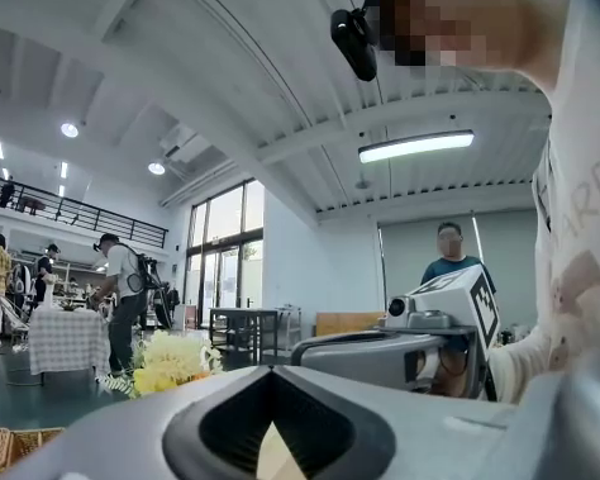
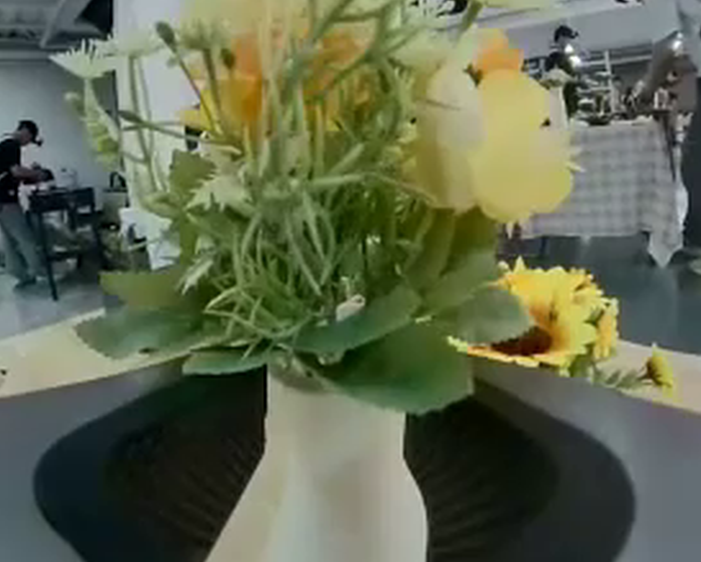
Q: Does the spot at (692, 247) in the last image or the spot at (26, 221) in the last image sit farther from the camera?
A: the spot at (26, 221) in the last image
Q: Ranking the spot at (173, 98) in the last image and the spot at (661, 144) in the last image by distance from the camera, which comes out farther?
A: the spot at (173, 98) in the last image
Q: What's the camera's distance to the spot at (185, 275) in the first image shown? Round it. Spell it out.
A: eighteen feet
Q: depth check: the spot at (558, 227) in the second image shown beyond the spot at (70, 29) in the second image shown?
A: nope
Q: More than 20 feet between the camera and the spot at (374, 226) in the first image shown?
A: nope
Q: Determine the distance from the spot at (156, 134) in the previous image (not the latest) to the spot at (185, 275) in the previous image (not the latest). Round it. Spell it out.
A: fourteen feet
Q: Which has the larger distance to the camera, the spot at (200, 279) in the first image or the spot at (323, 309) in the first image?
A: the spot at (200, 279) in the first image
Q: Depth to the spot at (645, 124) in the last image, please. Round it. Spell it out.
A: four feet
